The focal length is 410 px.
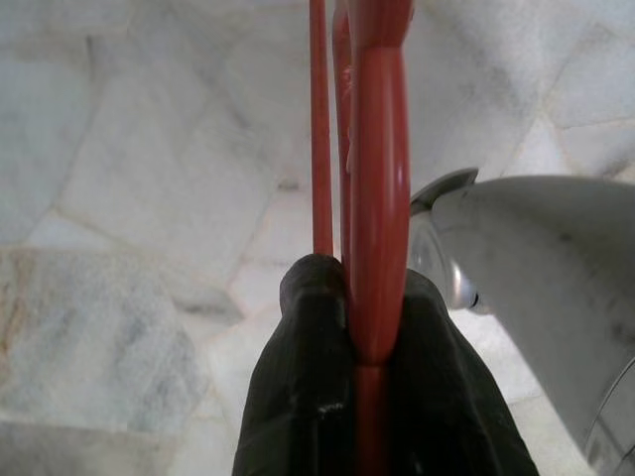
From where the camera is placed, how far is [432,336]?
0.206ft

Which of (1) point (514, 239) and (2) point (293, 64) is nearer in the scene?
(1) point (514, 239)

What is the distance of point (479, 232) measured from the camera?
21.8cm

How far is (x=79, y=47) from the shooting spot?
0.638 m

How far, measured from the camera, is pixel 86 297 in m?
0.697

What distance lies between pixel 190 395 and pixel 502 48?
755mm

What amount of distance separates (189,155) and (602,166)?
0.637m

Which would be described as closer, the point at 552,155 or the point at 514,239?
the point at 514,239

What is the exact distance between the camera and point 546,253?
0.163 metres

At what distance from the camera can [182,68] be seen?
0.630 meters

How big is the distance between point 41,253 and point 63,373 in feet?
0.719

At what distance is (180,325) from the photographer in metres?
0.695

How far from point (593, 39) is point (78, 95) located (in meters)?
0.788

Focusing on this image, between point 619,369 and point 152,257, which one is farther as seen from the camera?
point 152,257

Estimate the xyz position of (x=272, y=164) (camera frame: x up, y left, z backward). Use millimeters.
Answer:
(113, 77, -637)

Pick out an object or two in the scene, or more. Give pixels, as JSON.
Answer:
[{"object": "red hanger", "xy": [377, 179]}]

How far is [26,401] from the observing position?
29.03 inches

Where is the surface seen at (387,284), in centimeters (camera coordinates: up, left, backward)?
(-0.7, -1.0, -6.1)
